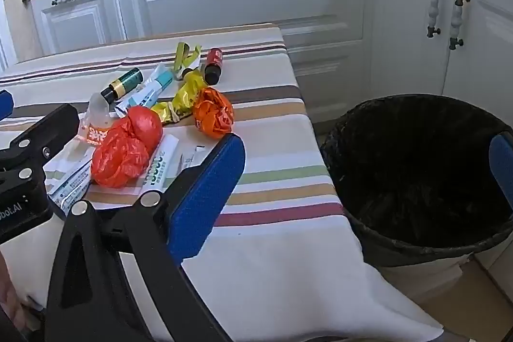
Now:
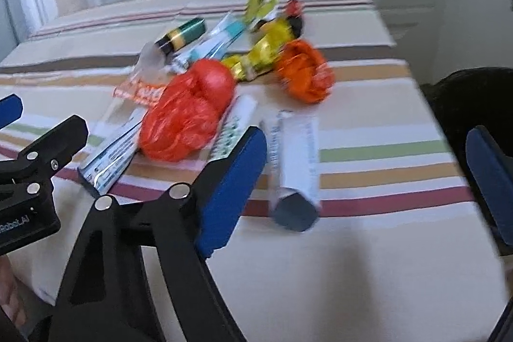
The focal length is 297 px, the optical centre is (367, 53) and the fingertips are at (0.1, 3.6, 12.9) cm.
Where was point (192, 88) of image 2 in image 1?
[127, 130]
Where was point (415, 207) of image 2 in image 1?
[297, 218]
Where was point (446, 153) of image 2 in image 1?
[325, 175]
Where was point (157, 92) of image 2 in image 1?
[104, 134]
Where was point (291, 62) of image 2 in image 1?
[200, 106]
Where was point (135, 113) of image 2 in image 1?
[88, 152]
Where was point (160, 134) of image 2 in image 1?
[105, 166]
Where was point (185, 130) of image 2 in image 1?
[123, 162]
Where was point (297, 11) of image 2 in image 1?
[216, 59]
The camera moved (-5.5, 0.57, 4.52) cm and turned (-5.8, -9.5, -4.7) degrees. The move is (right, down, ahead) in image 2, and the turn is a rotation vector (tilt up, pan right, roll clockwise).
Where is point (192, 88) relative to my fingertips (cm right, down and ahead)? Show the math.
Match in image 1: (127, 130)
Lens distortion: too large to triangulate
Estimated depth: about 18.3 cm
Right of the camera: about -12.4 cm
Down from the camera: about 2.5 cm
From the fingertips = (right, down, depth) - fingertips = (-12.4, 2.5, 18.3) - (0.1, 3.6, 12.9) = (-12.5, -1.1, 5.4) cm
Would the fingertips close on that exact spot? no
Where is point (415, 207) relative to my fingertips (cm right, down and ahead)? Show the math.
Match in image 1: (297, 218)
Lens distortion: too large to triangulate
Estimated depth: about 15.3 cm
Right of the camera: about 2.8 cm
Down from the camera: about 8.9 cm
From the fingertips = (right, down, depth) - fingertips = (2.8, 8.9, 15.3) - (0.1, 3.6, 12.9) = (2.7, 5.3, 2.4) cm
Would the fingertips close on that exact spot? no
